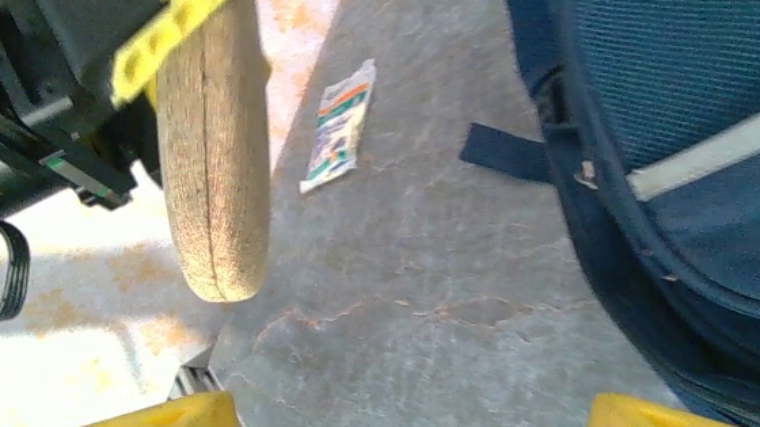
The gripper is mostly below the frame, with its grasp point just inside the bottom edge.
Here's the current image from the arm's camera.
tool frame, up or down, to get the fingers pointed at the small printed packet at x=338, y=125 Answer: It's down in the gripper's frame.
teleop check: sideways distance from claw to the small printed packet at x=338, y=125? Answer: That's 0.071 m left.
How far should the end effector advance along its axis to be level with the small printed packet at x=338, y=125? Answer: Still 0.432 m.
